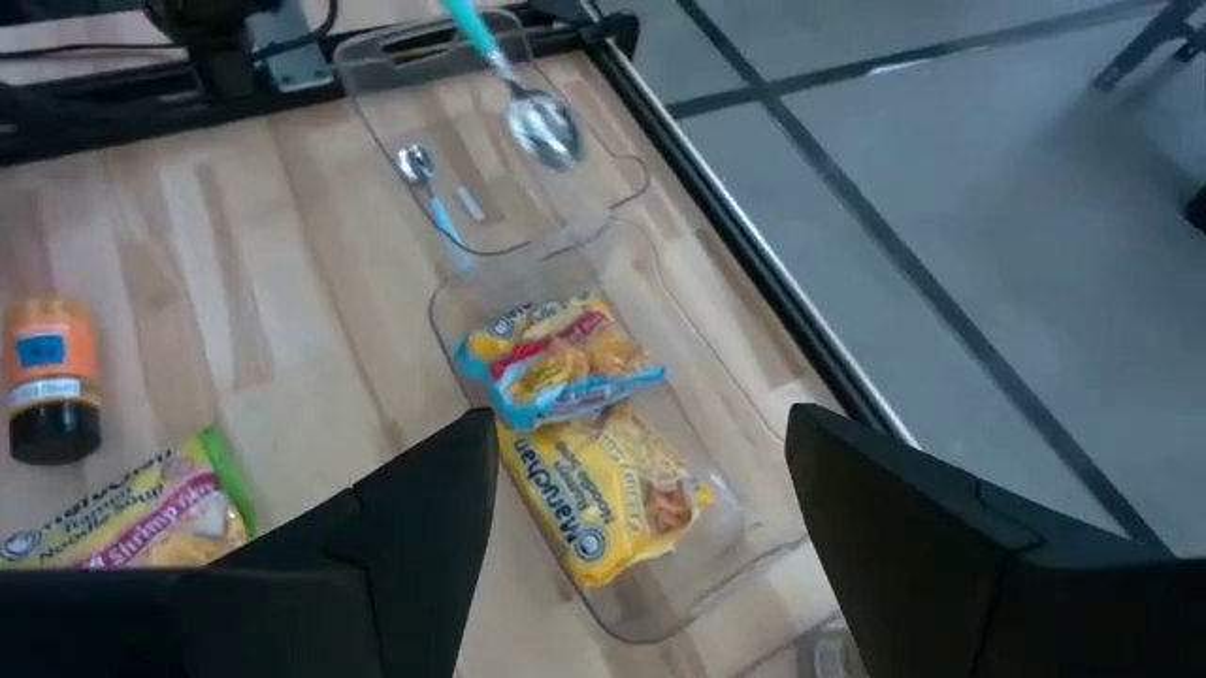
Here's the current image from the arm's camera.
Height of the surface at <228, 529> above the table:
0.034 metres
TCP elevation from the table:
0.349 metres
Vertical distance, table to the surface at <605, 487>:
0.051 metres
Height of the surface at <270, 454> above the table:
0.000 metres
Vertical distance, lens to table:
0.451 metres
